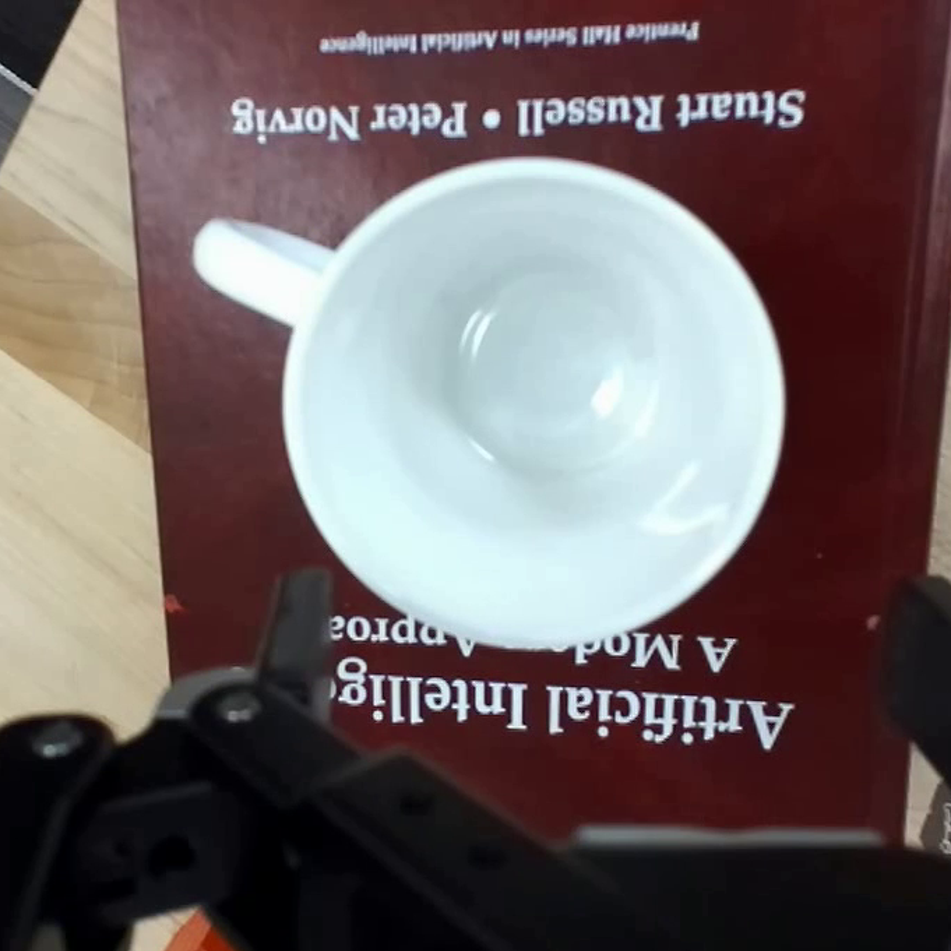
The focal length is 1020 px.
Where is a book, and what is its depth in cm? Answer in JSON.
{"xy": [781, 109], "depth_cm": 22.8}
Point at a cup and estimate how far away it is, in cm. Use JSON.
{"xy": [532, 381], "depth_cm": 24.7}
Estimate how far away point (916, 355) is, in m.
0.23
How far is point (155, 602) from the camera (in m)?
0.32
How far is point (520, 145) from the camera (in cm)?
23.9
